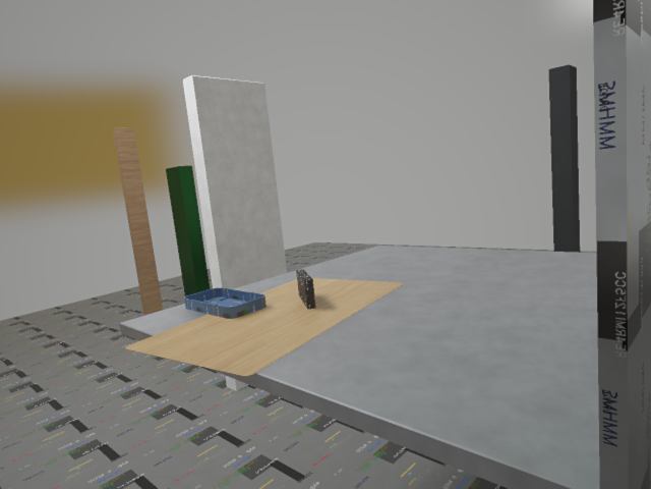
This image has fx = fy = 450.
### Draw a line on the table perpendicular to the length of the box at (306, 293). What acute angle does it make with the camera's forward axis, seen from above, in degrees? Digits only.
78

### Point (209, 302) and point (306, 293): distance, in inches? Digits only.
12

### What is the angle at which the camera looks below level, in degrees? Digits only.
8

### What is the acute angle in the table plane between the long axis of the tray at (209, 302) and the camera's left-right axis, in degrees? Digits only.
43

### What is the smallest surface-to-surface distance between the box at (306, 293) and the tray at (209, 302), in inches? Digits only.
3

